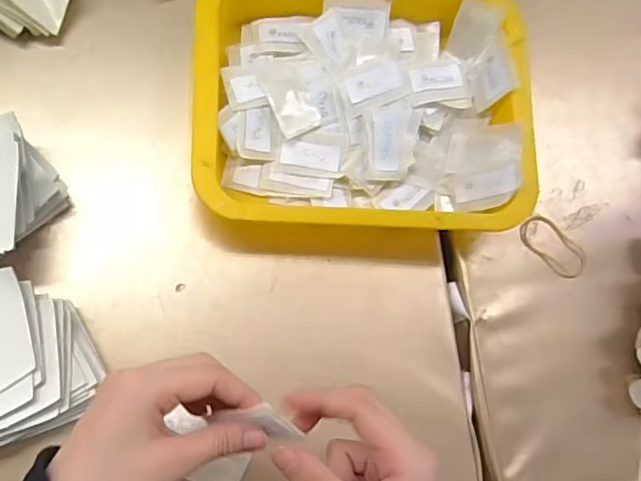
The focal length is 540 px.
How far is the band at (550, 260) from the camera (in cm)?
44.1
